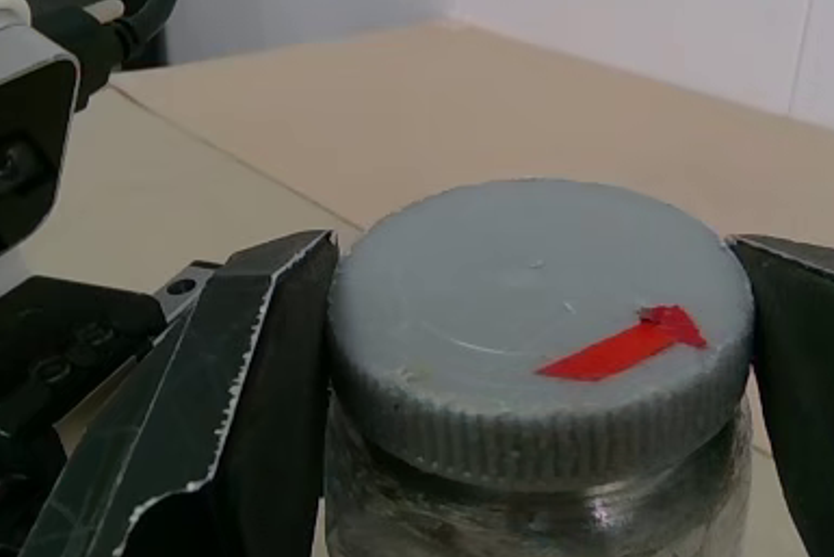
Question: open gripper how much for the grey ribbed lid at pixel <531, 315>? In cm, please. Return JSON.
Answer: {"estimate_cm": 4.1}

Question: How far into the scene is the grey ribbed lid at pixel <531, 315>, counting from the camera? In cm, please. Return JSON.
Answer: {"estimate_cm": 8.5}

